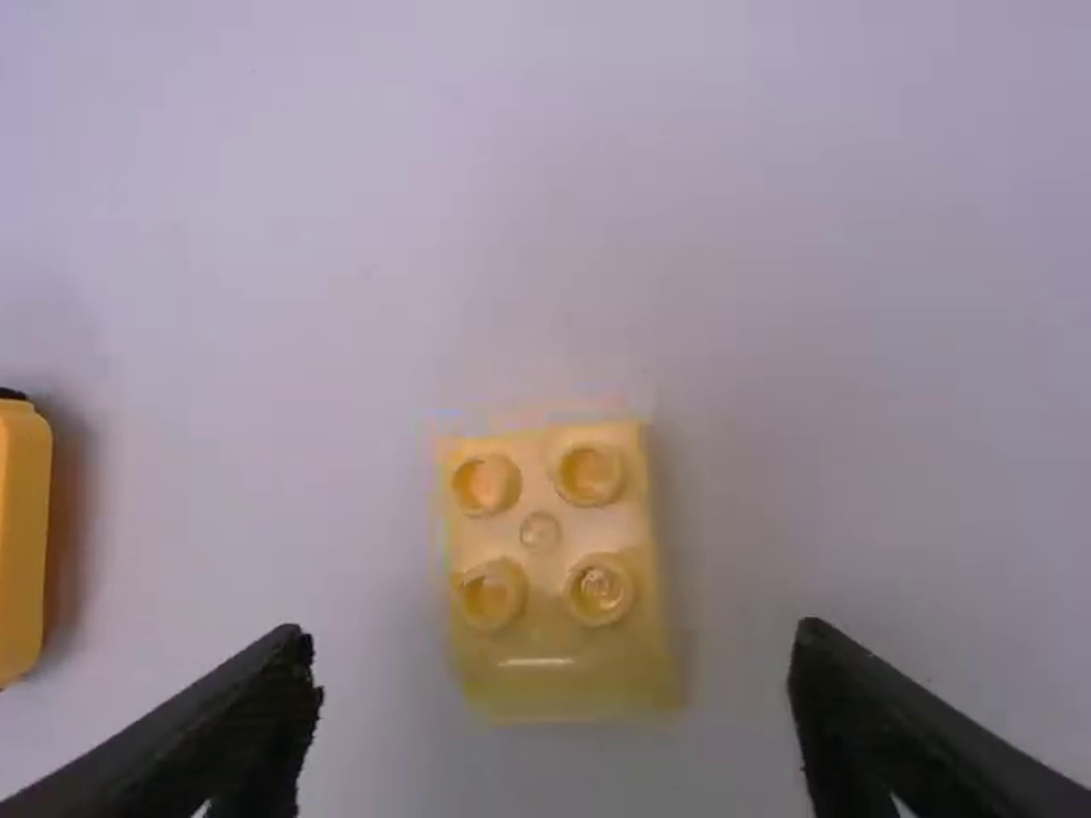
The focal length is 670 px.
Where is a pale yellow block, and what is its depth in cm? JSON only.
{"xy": [549, 571], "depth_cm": 9.6}
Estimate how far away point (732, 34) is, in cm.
11.9
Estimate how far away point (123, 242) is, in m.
0.144
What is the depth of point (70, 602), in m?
0.139
